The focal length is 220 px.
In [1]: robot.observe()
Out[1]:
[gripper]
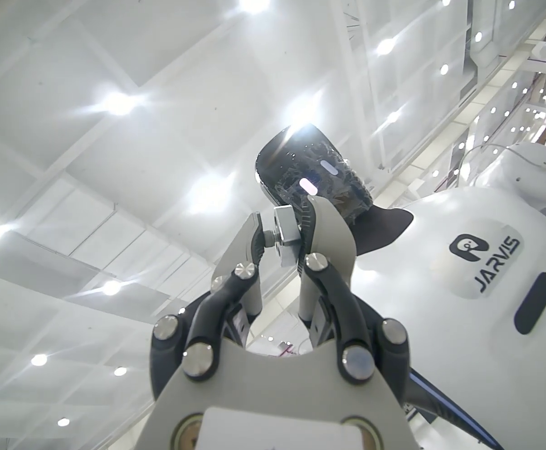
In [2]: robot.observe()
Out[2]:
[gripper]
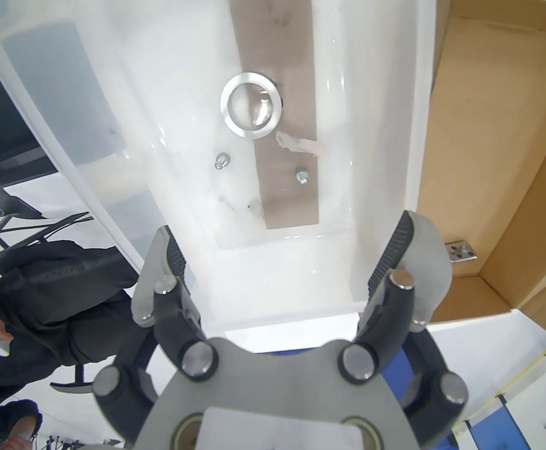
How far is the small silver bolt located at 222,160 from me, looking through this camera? 0.21 metres from the camera.
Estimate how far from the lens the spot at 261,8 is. The spot at 261,8 sits about 0.14 metres away.
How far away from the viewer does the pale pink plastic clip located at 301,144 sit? That's 0.20 metres.
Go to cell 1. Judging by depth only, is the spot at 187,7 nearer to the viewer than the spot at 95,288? yes
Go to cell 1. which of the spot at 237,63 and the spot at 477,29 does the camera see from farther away The spot at 477,29 is further.
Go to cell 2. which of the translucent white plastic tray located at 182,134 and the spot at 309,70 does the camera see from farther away Looks like the translucent white plastic tray located at 182,134.
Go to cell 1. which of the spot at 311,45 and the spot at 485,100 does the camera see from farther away The spot at 485,100, by depth.
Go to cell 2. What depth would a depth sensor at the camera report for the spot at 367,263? It's about 0.25 metres away.
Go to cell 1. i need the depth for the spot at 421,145 About 4.93 metres.
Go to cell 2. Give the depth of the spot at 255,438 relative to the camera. Somewhere near 0.05 metres.
